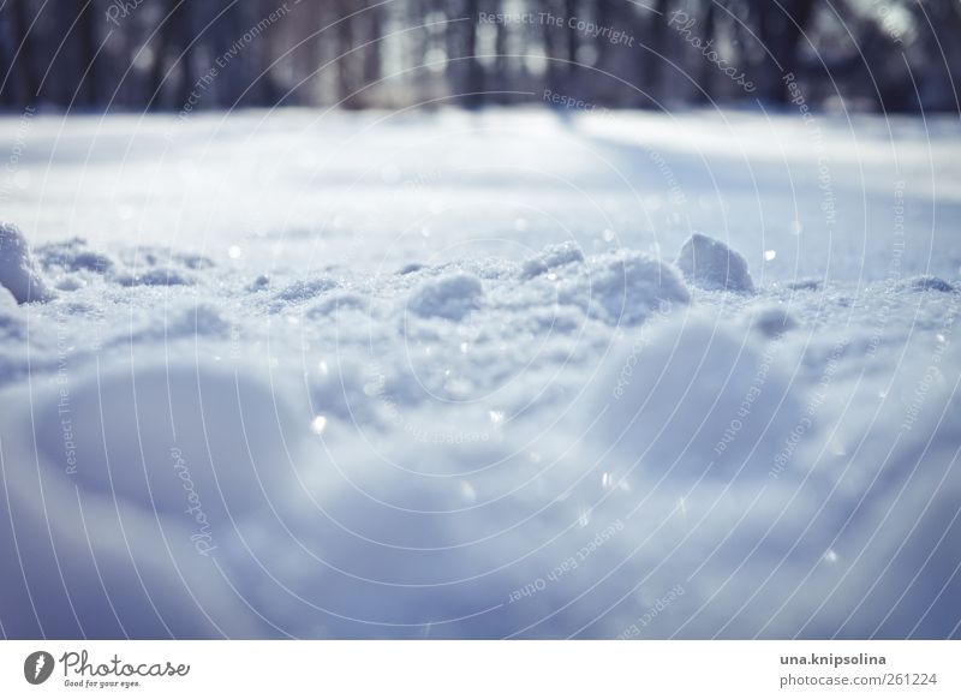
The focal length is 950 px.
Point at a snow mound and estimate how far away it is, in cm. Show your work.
Location: (168, 435)
Endpoints: (36, 423), (298, 437)
Size in pixels = sqrt((298 - 36)^2 + (437 - 423)^2) = 262 px
True size: about 12.9 cm
Depth = focal length * true size / size in pixels = 950 * 12.9 / 262 = 46.8 cm
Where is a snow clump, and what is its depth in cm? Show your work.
Location: (714, 266)
Endpoints: (681, 249), (753, 286)
Size in pixels = sqrt((753 - 681)^2 + (286 - 249)^2) = 81 px
True size: about 4.7 cm
Depth = focal length * true size / size in pixels = 950 * 4.7 / 81 = 55.1 cm
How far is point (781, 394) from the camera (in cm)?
48.1
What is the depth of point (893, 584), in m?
0.463
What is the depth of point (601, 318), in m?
0.506
